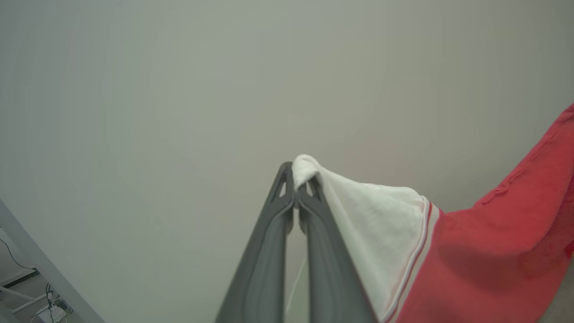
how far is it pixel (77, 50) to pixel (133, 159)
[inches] around 7.3 in
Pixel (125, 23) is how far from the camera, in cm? around 31.3 cm
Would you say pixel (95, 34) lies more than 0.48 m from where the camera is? no
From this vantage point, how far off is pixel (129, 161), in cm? around 35.6 cm
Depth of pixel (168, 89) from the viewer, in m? around 0.337 m
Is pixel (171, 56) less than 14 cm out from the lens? no
